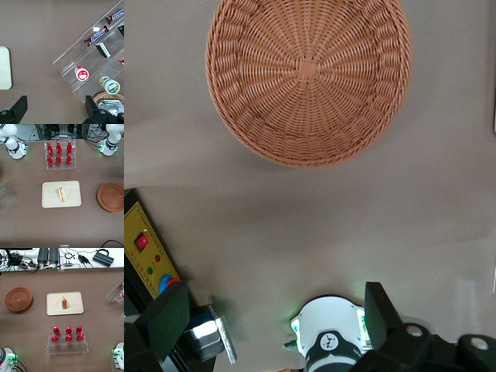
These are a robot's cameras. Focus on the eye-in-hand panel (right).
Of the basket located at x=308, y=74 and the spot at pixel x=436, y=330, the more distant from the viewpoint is the spot at pixel x=436, y=330.
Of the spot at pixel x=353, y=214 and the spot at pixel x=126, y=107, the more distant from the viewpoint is the spot at pixel x=353, y=214.
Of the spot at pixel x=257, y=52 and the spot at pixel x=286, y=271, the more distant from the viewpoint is the spot at pixel x=286, y=271.
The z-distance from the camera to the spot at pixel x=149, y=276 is 545mm.
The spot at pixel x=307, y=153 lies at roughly 502mm from the camera.
